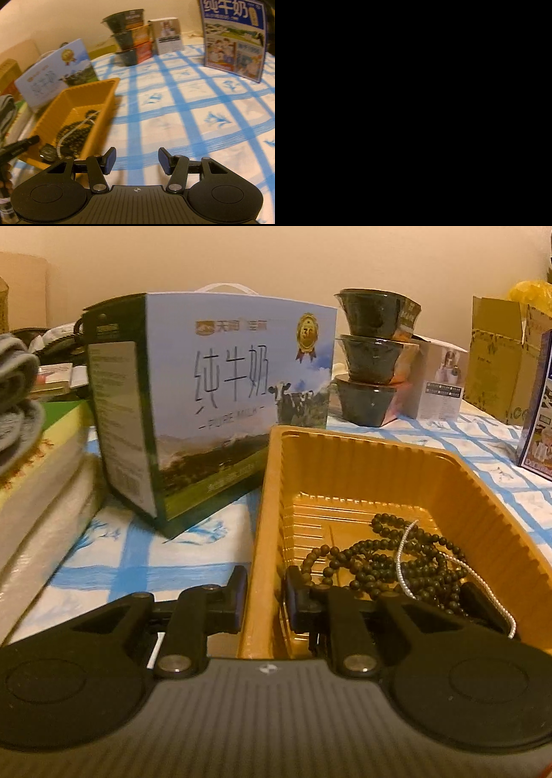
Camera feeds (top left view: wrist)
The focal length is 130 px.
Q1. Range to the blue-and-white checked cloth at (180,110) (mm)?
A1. 273 mm

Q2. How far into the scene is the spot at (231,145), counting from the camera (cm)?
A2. 17.8 cm

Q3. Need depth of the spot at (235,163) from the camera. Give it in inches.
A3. 6.0 in

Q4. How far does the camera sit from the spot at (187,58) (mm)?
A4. 481 mm

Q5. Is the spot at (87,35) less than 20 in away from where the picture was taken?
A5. Nope

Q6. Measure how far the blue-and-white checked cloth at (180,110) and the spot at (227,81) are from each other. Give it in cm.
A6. 20.4 cm

